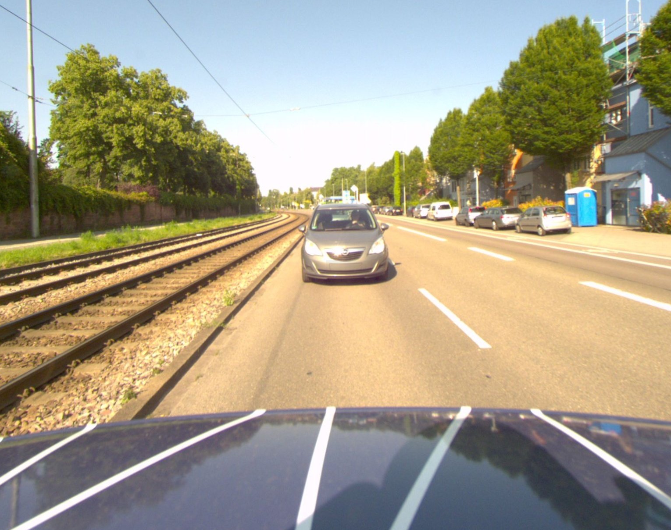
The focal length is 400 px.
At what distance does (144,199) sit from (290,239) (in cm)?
1779

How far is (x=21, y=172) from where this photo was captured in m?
17.9

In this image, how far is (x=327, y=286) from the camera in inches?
330

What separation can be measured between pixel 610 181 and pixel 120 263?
24.7 m

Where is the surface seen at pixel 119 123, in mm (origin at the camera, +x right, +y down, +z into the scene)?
(-18706, -12169, 32836)

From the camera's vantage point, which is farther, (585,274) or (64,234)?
(64,234)

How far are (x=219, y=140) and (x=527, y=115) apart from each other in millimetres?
54328

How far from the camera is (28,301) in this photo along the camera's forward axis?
769 centimetres

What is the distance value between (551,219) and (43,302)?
20.2m

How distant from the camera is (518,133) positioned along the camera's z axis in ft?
82.9

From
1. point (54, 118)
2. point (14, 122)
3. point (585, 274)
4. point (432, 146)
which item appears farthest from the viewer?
point (432, 146)

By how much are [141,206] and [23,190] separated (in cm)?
1277

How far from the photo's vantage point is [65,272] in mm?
10886

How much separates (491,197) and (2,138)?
4008 centimetres

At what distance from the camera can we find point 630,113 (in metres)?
23.5

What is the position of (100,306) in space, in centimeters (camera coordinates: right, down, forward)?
(-419, 70, 723)

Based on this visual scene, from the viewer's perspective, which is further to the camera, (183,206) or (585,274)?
(183,206)

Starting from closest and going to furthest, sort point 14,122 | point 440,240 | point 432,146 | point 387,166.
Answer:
point 440,240
point 14,122
point 432,146
point 387,166

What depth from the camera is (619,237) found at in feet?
58.1

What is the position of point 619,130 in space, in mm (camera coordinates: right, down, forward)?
(18020, -8542, 24580)

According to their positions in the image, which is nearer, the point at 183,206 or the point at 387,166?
the point at 183,206

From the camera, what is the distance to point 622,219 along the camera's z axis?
22530 mm

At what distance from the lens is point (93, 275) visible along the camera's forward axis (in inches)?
431
